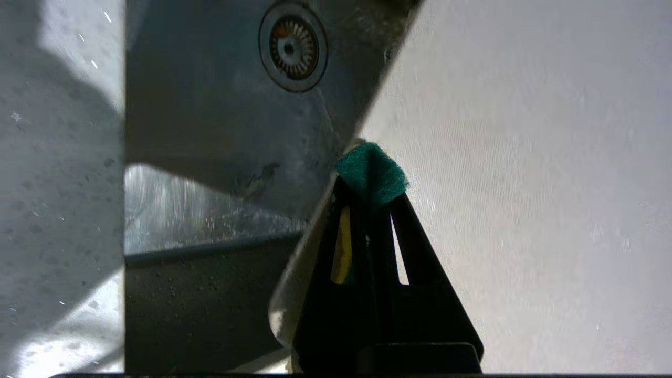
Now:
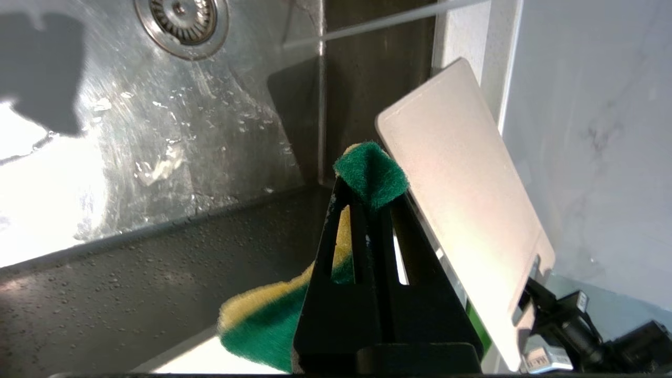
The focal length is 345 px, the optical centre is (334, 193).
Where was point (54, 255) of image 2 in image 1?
[156, 254]
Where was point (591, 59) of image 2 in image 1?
out of view
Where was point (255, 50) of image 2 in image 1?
[347, 89]
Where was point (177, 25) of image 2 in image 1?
[288, 61]
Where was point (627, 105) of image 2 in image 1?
out of view
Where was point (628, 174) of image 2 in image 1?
out of view
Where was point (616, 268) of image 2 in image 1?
out of view
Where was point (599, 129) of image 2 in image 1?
out of view
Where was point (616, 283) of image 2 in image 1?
out of view
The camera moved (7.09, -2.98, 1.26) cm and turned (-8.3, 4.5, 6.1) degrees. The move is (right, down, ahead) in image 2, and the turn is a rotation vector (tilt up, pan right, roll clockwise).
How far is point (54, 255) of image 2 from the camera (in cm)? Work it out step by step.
In image 1: (156, 254)
Lens distortion: small
With the camera's turn undone = (156, 254) rotated by (8.3, -4.5, -6.1) degrees = (129, 225)
Shift in x = 129 - 54 = 75 px
Pixels from centre = 129 - 334 = -205 px
Depth = (focal length * move right - pixels from centre * move ahead) / shift = (345 * 7.09 - (-205) * 1.26) / 75 = (2446.05 - (-258.3)) / 75 = 2704.35 / 75 = 36.1 cm
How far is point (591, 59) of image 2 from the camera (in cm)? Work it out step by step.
In image 1: out of view, so can't triangulate
Depth by eye ≈ 50.2 cm
